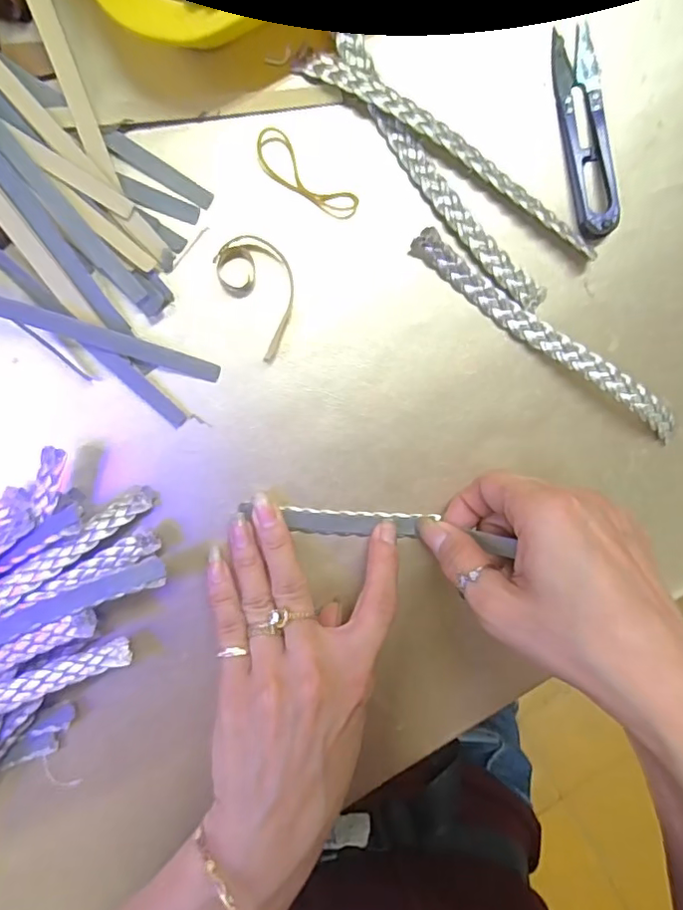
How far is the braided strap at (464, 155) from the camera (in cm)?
26.9
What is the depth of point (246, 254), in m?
0.269
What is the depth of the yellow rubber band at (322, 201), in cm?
26.7
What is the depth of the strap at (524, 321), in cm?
28.0
